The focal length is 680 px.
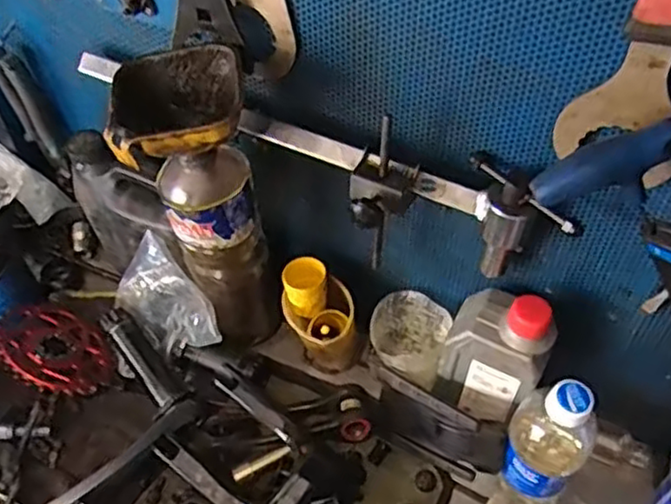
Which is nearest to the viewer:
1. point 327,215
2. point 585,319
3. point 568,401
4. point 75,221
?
point 568,401

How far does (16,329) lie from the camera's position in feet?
2.26

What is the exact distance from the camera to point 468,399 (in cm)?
59.8

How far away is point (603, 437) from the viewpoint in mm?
632

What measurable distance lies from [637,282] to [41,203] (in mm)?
612

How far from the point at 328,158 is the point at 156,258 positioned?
0.22m

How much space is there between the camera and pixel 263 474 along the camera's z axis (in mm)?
605

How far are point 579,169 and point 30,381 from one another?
0.51 metres

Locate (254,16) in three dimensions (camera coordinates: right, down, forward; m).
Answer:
(-0.060, -0.175, 0.502)

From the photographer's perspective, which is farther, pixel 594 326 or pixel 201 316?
pixel 201 316

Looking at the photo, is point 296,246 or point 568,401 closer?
point 568,401

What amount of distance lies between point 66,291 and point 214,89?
363 millimetres

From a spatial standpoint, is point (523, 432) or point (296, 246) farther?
point (296, 246)

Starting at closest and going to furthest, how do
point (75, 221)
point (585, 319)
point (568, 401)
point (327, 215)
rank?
1. point (568, 401)
2. point (585, 319)
3. point (327, 215)
4. point (75, 221)

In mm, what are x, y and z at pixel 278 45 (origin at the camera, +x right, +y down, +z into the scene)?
(-42, -152, 496)

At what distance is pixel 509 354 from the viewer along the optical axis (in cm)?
51.6

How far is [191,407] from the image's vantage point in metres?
0.63

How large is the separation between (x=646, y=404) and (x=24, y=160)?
71.3 centimetres

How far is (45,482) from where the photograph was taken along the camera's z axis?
60.4 centimetres

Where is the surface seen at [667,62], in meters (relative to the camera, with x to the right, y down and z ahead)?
(0.181, -0.104, 0.369)

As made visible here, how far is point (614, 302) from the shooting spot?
1.712ft

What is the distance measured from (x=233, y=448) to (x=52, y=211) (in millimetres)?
345

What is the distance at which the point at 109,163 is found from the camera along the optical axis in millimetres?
624
